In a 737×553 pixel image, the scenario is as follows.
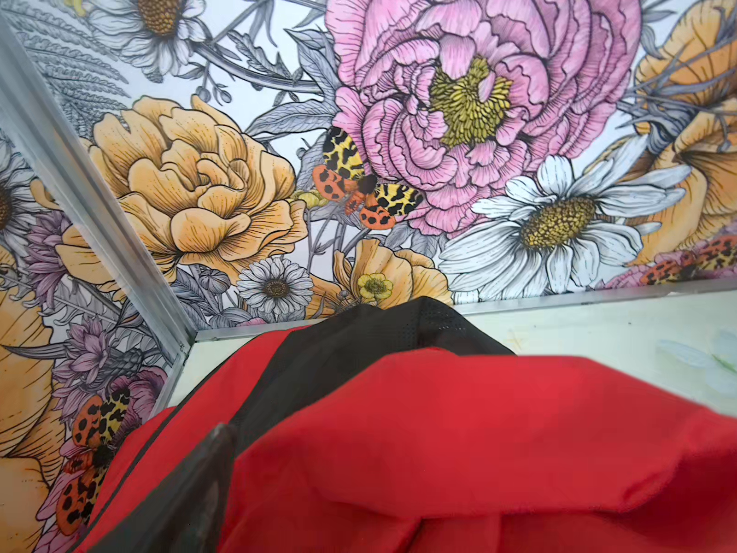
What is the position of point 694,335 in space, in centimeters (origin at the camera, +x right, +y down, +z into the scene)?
(47.2, 7.9, 47.2)

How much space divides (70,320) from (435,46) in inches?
20.77

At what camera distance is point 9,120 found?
1.018 feet

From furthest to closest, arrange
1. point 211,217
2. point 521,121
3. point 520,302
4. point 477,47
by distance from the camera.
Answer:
1. point 520,302
2. point 211,217
3. point 521,121
4. point 477,47

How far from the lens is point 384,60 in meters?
0.344

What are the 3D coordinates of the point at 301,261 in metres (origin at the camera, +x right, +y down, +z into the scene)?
(-0.110, -0.023, 0.504)

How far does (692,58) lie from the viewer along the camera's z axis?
35.9 cm

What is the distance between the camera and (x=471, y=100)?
37.4 cm

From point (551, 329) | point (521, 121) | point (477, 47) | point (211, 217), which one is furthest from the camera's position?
point (551, 329)

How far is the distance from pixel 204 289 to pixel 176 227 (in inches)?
4.54

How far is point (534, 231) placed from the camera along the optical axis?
0.490 m

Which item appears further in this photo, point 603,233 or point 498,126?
point 603,233

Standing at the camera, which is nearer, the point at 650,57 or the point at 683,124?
the point at 650,57

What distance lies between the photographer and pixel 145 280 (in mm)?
469

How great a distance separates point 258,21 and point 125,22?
0.135 metres

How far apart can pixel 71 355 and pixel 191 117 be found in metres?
0.309

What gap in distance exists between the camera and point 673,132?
16.04 inches

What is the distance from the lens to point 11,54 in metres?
0.301

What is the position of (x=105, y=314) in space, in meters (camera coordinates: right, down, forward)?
(-0.367, 0.050, 0.421)

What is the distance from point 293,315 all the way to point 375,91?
0.377m

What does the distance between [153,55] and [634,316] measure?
2.392 feet

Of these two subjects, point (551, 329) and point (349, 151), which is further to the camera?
point (551, 329)

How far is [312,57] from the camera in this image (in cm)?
33.7
